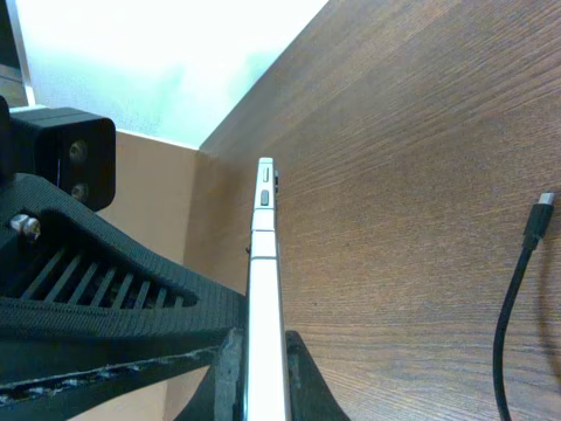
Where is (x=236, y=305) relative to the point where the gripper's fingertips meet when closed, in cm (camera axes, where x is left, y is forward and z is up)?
(0.9, 0.9, 0.8)

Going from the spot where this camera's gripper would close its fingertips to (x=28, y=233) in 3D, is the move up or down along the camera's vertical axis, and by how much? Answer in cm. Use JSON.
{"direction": "up", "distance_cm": 2.9}

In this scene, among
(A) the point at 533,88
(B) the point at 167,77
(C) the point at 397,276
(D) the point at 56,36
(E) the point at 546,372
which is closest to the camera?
(E) the point at 546,372

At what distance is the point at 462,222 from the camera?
254 mm

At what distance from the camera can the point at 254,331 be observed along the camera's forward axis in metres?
0.08

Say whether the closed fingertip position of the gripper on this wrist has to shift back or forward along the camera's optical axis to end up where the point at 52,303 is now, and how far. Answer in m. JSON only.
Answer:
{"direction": "back", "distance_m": 0.017}

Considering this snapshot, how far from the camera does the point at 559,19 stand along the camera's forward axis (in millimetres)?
224

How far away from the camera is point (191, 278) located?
4.23 inches

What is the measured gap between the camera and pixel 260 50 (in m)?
0.58

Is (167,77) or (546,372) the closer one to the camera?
(546,372)

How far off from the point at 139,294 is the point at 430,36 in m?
0.32

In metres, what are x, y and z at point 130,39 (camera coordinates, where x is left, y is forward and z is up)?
(0.232, 0.576, 0.265)

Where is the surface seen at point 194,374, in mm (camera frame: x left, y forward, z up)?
(150, 656, -286)

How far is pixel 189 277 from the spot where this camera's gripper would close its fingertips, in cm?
3.1

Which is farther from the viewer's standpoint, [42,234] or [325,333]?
[325,333]

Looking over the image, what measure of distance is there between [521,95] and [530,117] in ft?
0.06

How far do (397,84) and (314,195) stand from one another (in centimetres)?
14.5

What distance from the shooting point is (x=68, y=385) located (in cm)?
8.2

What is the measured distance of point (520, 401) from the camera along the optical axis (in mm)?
201

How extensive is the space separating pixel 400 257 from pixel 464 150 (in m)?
0.09

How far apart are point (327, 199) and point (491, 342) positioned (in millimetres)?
215

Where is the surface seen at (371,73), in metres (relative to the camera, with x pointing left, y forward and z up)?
(-0.090, 0.379, 0.137)

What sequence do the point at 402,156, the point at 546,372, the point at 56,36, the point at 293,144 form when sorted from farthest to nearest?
the point at 56,36 > the point at 293,144 > the point at 402,156 > the point at 546,372

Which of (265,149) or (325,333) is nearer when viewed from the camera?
(325,333)

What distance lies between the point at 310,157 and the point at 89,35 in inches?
16.04

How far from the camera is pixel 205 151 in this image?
2.965ft

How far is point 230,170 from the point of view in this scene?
0.71 metres
